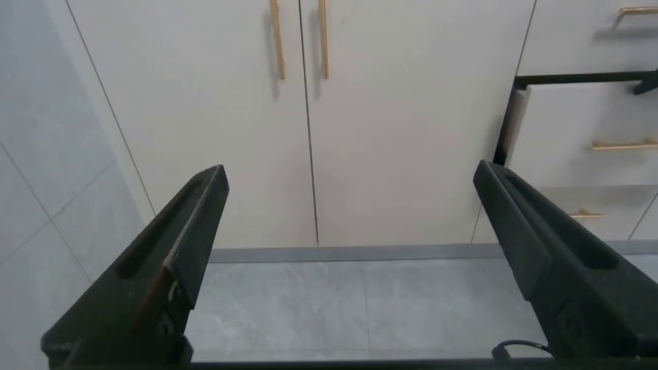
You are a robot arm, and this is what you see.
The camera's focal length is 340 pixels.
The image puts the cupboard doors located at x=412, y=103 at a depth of 26.1 in.
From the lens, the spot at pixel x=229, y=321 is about 33.9 in away.
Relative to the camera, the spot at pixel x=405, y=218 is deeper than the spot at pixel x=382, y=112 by 6.7 in.
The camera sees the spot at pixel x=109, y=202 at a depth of 27.9 in.
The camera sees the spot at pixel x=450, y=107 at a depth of 26.3 in.
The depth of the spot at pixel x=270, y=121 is 26.9 in.
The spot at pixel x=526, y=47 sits 23.7 in from the camera.
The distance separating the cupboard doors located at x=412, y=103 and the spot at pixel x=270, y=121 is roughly 11.4 in.
